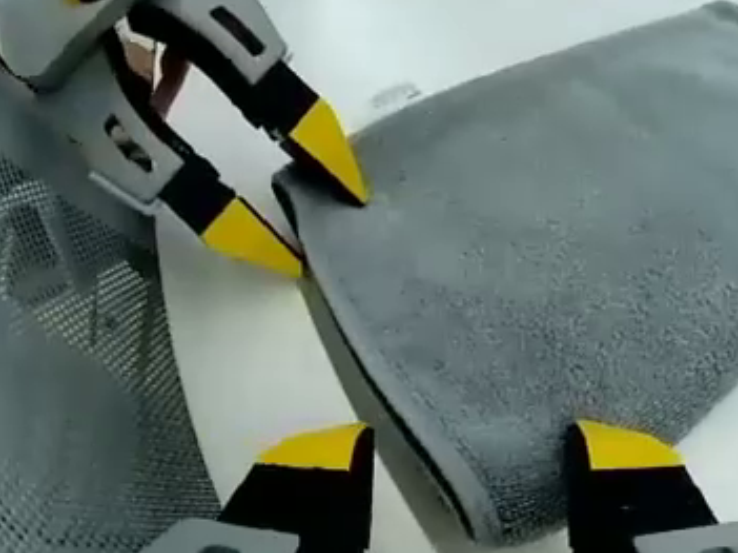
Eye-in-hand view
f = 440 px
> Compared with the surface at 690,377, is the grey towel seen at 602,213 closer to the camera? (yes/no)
No
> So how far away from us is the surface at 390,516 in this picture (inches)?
5.1 in
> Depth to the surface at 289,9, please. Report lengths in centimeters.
36.7 cm
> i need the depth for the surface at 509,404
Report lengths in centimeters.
12.4 cm
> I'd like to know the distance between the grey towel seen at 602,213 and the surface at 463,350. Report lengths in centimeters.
7.7 cm
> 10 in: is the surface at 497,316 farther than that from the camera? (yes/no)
No
